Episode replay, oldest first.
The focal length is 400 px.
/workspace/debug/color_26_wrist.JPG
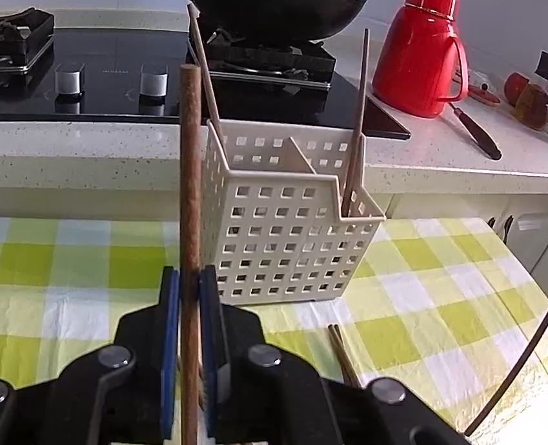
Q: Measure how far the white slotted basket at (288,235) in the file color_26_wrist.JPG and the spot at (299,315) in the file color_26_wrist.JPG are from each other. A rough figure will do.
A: ~98mm
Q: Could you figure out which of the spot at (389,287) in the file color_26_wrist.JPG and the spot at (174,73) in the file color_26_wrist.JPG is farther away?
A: The spot at (174,73) in the file color_26_wrist.JPG
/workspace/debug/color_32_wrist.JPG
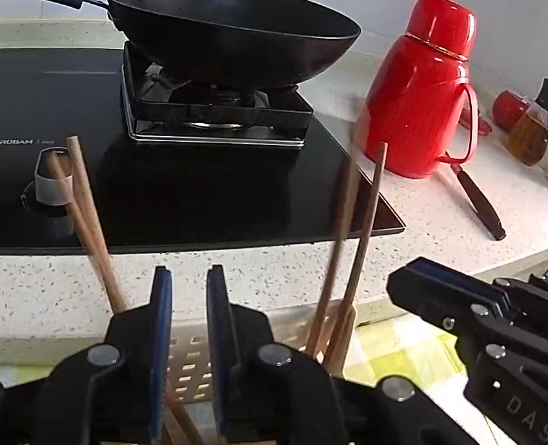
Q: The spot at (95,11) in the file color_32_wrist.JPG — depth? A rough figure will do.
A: ~589mm
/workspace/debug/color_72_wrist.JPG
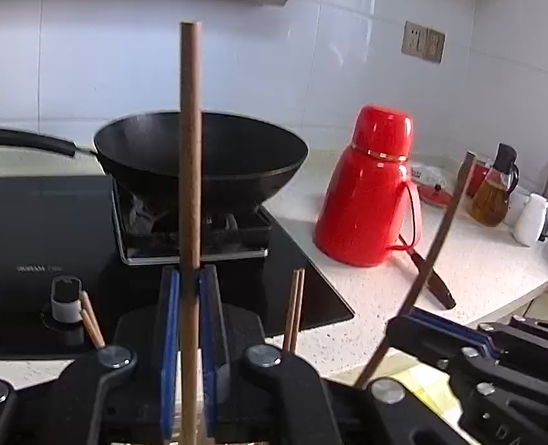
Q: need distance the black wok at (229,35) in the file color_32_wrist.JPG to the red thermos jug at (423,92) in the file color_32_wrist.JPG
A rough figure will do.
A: ~273mm
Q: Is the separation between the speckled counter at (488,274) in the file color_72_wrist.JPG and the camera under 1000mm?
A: Yep
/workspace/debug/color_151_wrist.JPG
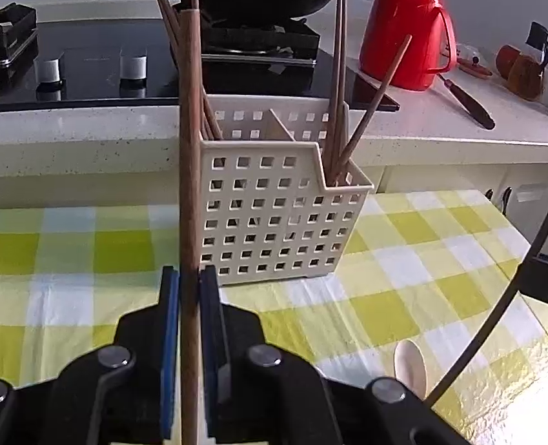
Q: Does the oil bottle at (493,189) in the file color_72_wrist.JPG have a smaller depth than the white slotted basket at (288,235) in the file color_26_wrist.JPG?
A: Nope
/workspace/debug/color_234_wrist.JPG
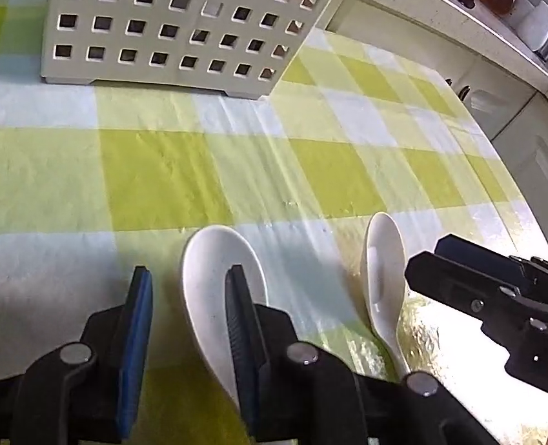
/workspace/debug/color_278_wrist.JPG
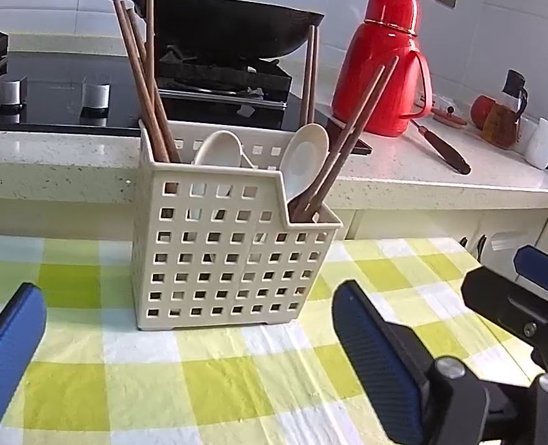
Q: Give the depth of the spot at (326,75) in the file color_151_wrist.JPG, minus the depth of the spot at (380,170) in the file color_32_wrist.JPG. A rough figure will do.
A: 335mm
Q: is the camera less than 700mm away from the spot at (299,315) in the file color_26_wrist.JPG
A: Yep
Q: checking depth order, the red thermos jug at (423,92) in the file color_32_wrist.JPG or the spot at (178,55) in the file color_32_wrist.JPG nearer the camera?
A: The spot at (178,55) in the file color_32_wrist.JPG
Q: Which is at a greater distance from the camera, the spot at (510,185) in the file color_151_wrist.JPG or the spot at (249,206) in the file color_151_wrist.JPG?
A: The spot at (510,185) in the file color_151_wrist.JPG
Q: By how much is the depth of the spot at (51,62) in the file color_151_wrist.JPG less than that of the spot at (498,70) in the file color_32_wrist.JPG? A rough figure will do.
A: 737mm
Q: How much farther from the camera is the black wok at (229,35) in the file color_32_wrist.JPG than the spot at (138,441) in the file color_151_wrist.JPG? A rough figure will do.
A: 248mm
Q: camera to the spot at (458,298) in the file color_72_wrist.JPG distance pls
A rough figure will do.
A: ~593mm
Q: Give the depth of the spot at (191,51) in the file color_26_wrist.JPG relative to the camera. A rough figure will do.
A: ~629mm
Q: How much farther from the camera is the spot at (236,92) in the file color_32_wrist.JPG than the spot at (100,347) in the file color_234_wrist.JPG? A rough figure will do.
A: 341mm
